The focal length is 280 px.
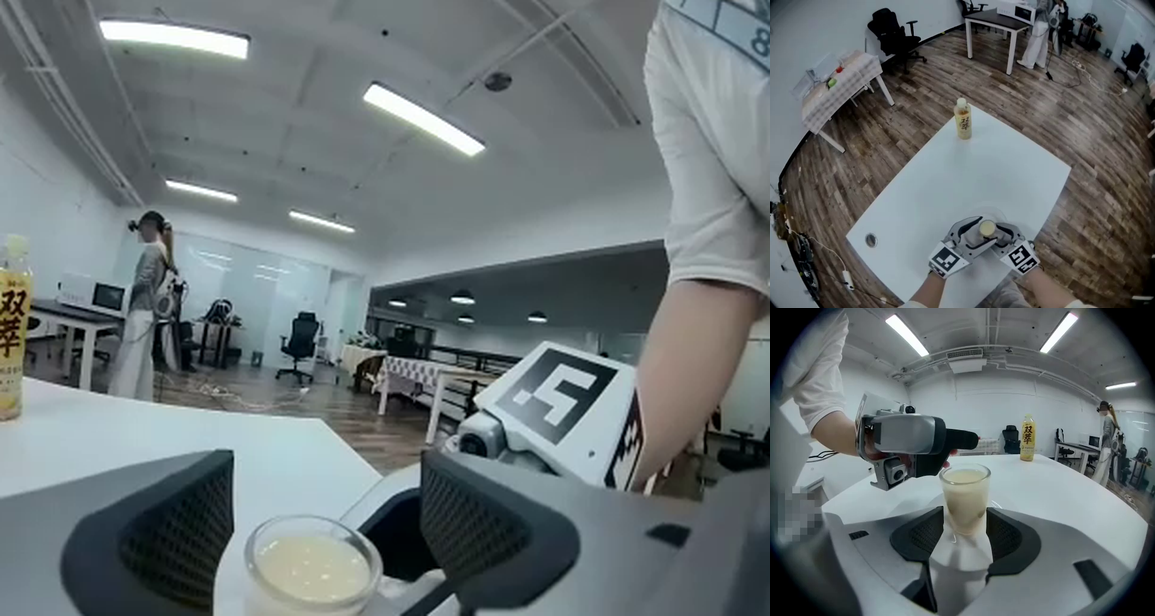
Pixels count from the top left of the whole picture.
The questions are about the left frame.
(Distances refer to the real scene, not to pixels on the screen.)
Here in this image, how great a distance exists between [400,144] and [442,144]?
585 mm

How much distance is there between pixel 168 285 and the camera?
1.777 metres

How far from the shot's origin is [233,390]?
312.9 centimetres

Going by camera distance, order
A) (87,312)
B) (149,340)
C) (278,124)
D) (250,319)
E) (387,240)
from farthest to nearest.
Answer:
(387,240)
(250,319)
(278,124)
(149,340)
(87,312)

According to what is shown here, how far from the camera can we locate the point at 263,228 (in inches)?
213.24

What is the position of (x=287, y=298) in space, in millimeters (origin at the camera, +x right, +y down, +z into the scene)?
(-1987, -207, 5622)

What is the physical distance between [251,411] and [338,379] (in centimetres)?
279.0

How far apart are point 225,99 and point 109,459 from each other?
176.81 inches

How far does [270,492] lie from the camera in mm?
270

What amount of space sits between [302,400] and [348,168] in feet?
12.720

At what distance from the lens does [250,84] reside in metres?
2.779

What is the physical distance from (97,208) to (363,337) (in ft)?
17.451

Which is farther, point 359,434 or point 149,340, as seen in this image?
point 359,434

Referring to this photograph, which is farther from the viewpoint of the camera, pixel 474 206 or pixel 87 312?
pixel 474 206

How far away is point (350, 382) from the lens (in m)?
5.226

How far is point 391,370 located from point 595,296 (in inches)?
162.67

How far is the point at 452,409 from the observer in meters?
4.107

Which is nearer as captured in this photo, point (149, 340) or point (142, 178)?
point (149, 340)

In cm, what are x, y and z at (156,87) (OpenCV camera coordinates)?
(-291.2, -309.2, 252.8)

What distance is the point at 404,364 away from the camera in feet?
11.206

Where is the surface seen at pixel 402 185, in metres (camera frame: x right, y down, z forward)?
(0.362, -2.191, 4.965)

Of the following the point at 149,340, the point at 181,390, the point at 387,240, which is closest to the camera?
the point at 149,340

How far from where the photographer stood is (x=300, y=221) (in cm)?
575.4
